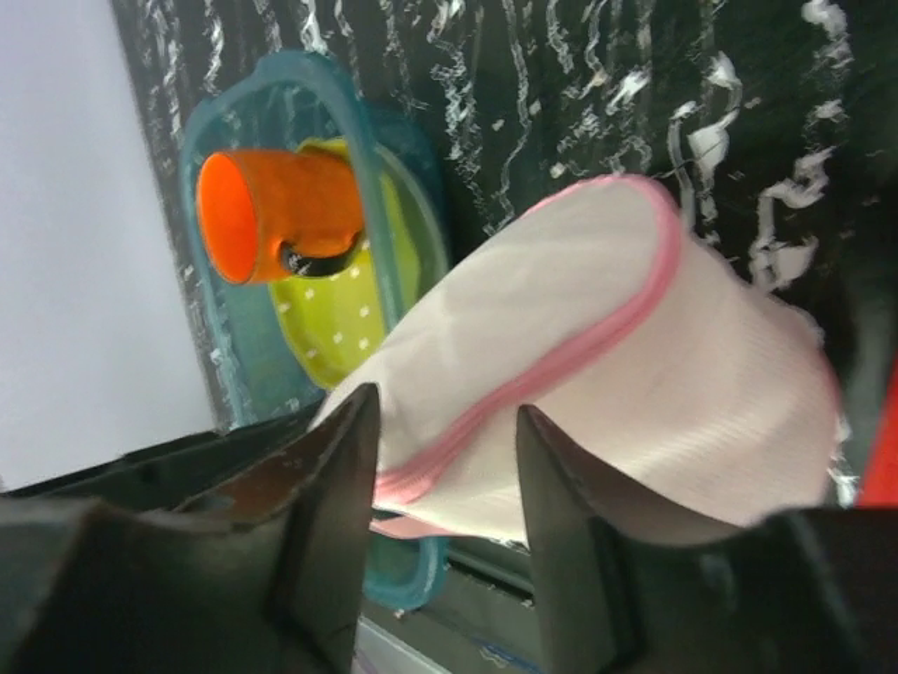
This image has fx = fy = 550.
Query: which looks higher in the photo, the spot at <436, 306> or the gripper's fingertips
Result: the spot at <436, 306>
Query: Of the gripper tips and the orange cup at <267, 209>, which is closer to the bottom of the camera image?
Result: the gripper tips
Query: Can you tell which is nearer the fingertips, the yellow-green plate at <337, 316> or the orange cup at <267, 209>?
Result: the orange cup
